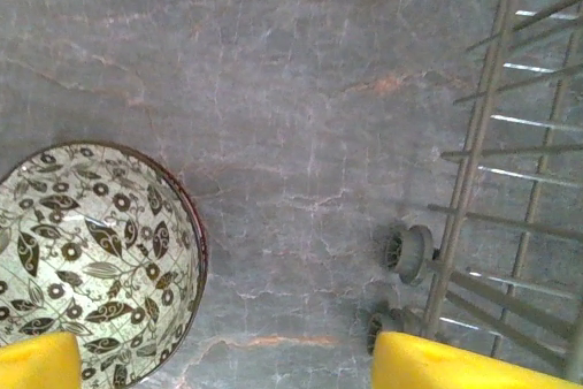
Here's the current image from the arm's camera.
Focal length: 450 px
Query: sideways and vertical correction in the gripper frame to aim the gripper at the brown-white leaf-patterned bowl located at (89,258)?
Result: Left 7.8 centimetres, then down 7.8 centimetres
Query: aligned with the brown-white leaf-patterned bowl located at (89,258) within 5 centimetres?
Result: No
